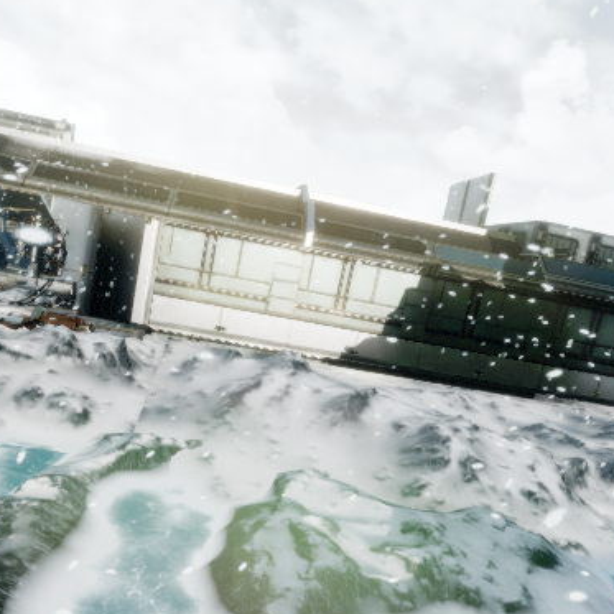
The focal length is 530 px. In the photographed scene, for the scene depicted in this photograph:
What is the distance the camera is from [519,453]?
987 cm

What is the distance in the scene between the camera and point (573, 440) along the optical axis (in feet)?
36.8

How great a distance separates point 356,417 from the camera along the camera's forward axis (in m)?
9.99

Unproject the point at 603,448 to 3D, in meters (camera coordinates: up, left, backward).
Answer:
(-2.90, -5.92, -10.93)

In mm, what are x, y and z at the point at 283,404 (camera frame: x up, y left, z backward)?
(-1892, 472, -10009)

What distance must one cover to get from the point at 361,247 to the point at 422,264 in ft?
5.69

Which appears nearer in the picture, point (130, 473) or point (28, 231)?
point (130, 473)

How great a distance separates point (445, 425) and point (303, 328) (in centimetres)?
508

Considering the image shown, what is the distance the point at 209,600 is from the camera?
16.2ft

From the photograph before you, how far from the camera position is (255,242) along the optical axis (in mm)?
13479

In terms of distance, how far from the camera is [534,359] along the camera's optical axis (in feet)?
49.6

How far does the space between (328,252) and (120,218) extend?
530 centimetres

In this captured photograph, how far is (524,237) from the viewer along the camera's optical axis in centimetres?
1751

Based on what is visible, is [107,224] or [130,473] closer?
[130,473]

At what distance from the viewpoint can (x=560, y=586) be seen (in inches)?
265

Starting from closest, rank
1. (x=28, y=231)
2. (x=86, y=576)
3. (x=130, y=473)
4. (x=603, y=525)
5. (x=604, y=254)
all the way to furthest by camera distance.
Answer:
(x=86, y=576) → (x=130, y=473) → (x=603, y=525) → (x=604, y=254) → (x=28, y=231)

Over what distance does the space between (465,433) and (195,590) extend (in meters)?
6.20

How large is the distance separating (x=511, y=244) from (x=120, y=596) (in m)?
15.8

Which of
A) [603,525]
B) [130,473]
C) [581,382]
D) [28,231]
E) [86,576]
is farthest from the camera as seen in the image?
[28,231]

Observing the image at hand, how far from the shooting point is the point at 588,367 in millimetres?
15410

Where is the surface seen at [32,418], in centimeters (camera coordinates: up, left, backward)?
(-182, 445, -807)

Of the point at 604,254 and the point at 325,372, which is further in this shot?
the point at 604,254

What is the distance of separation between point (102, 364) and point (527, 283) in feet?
38.1
